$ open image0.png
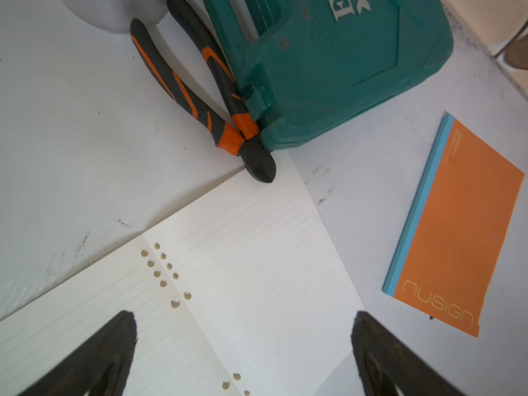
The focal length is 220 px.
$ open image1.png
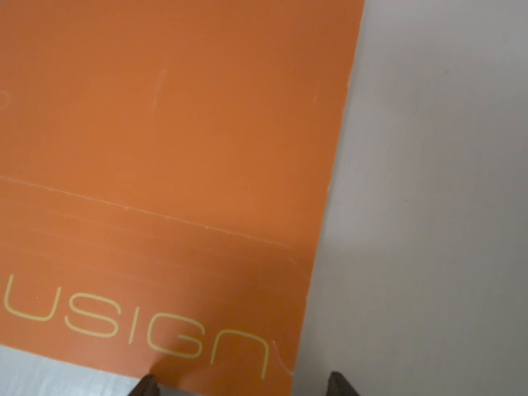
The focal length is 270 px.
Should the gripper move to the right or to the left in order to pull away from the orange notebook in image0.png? left
